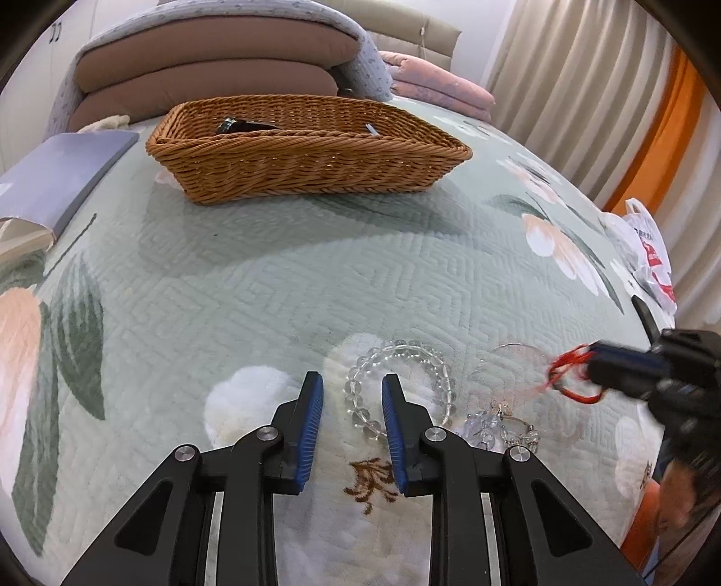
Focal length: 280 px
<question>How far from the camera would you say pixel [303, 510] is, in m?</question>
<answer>Maybe 0.088 meters.</answer>
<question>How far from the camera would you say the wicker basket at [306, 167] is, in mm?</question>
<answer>It's 183 millimeters away.</answer>
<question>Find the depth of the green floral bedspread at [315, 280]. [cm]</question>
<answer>Roughly 16.3 centimeters.</answer>
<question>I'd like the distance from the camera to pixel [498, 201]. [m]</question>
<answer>Close to 0.325 meters.</answer>
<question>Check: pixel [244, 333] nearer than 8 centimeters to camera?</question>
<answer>no</answer>
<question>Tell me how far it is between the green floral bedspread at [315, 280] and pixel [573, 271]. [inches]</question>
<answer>Just about 12.6 inches.</answer>
